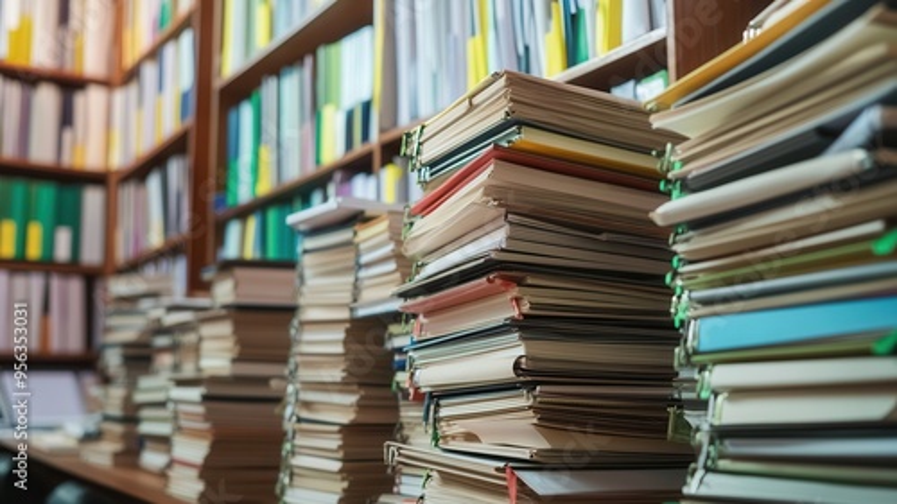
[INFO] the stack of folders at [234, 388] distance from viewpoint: 12.0 ft
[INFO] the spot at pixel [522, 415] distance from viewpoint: 8.5 ft
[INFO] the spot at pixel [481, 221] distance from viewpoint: 8.8 ft
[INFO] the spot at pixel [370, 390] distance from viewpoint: 10.4 ft
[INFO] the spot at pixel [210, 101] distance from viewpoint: 16.0 ft
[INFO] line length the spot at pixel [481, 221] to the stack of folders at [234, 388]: 3.9 ft
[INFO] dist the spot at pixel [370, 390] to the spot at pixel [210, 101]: 6.5 ft
